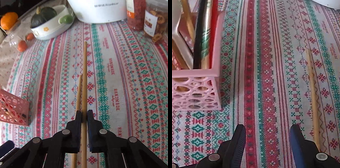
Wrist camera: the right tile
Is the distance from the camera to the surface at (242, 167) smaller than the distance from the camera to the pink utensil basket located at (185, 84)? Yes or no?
no
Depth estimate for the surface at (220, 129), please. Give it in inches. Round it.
Somewhere near 7 in.
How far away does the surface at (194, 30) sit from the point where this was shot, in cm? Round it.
I'd estimate 13 cm.
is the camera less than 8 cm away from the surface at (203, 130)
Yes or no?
no
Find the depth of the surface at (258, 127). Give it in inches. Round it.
Roughly 8 in.
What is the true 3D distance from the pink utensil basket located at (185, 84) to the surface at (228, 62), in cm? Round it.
approx 11 cm
